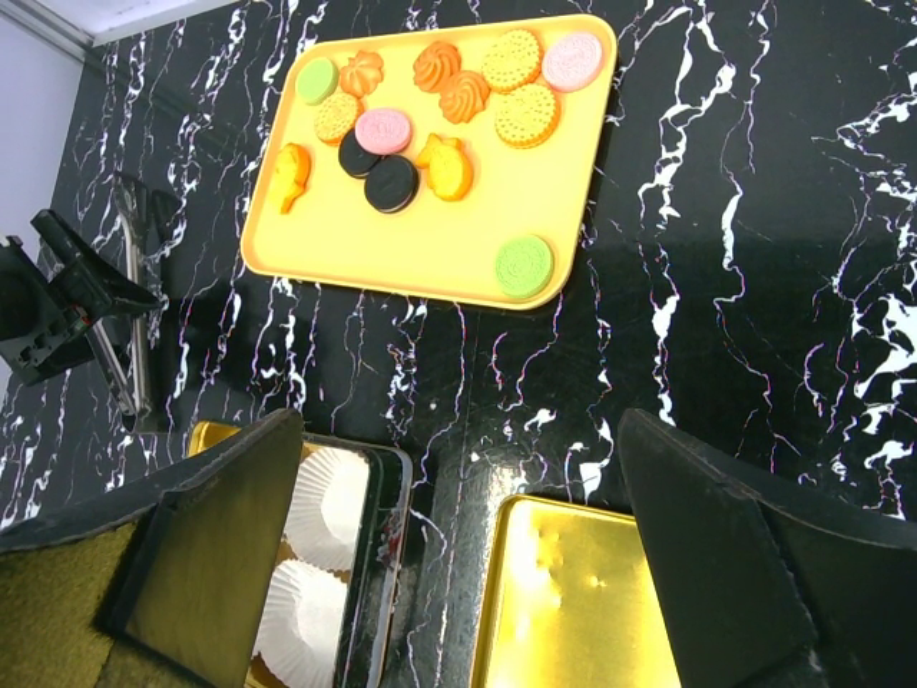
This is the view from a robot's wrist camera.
To line the round black cookie at (393, 182) up vertically with the pink cookie at (575, 60) in the picture, must the round black cookie at (393, 182) slide to the left? no
To shift the view from the round black cookie at (393, 182) toward the pink cookie at (575, 60), should the camera pan right or left? right
